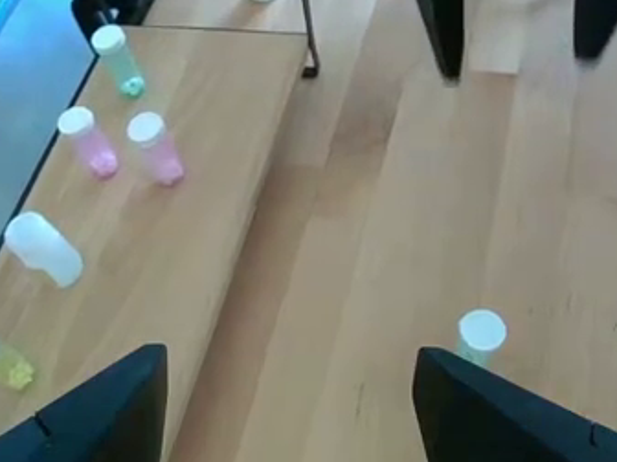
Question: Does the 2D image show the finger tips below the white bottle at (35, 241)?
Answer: Yes

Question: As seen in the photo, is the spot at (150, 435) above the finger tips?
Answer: No

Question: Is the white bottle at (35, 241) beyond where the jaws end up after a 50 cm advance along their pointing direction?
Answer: No

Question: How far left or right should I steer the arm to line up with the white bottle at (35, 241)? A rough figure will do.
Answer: Left: 6 in

